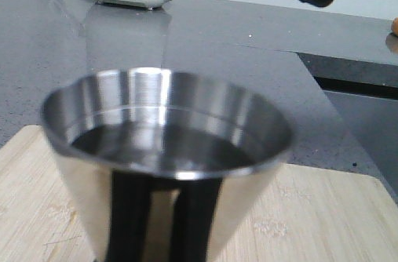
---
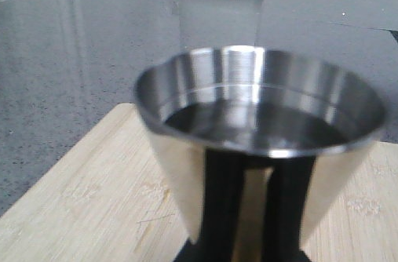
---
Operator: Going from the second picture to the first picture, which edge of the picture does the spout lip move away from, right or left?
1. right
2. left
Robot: 1
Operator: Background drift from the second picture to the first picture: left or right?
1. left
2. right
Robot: 1
